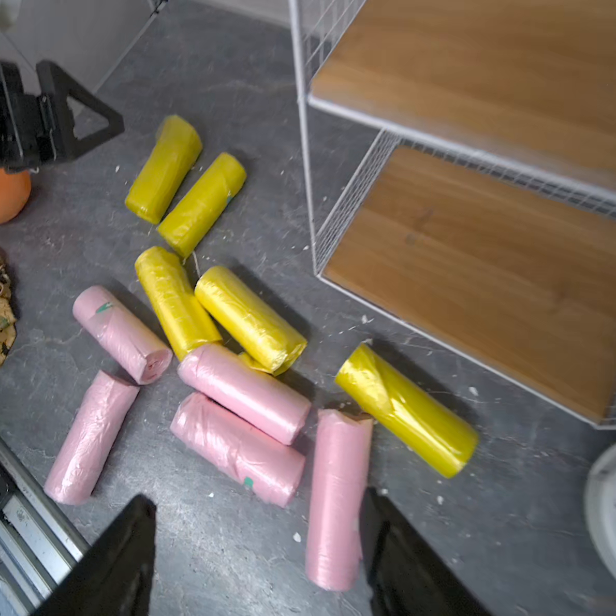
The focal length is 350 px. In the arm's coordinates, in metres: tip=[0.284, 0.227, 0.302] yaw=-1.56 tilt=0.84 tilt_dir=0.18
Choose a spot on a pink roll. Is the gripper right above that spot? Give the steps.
Pink roll: at (338, 494)
Spot straight below the gripper: (316, 467)
Error right in the picture ~ 0.020 m
Error up in the picture ~ -0.020 m
Picture right, in the arm's axes = (cos(yaw), sin(yaw)) = (cos(-1.56), sin(-1.56)) = (0.011, -1.000)
Picture up, in the arm's axes = (-sin(yaw), cos(yaw)) = (1.000, 0.011)
Move = error right * picture right + error up * picture up = 0.020 * (0.011, -1.000) + (-0.020) * (1.000, 0.011) = (-0.020, -0.020) m
Goal = tip + move = (0.284, 0.227) + (-0.020, -0.020) = (0.264, 0.207) m
Distance to move = sqrt((-0.020)**2 + (-0.020)**2) = 0.028 m
Lined up (within 0.02 m)? 0.028 >= 0.02, so no
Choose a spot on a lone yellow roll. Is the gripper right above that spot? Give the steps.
Lone yellow roll: at (405, 412)
Spot straight below the gripper: (316, 467)
Error right in the picture ~ 0.084 m
Error up in the picture ~ 0.045 m
Picture right, in the arm's axes = (cos(yaw), sin(yaw)) = (cos(-1.56), sin(-1.56)) = (0.011, -1.000)
Picture up, in the arm's axes = (-sin(yaw), cos(yaw)) = (1.000, 0.011)
Move = error right * picture right + error up * picture up = 0.084 * (0.011, -1.000) + 0.045 * (1.000, 0.011) = (0.046, -0.084) m
Goal = tip + move = (0.284, 0.227) + (0.046, -0.084) = (0.330, 0.143) m
Distance to move = sqrt(0.046**2 + (-0.084)**2) = 0.096 m
Lined up (within 0.02 m)? 0.096 >= 0.02, so no
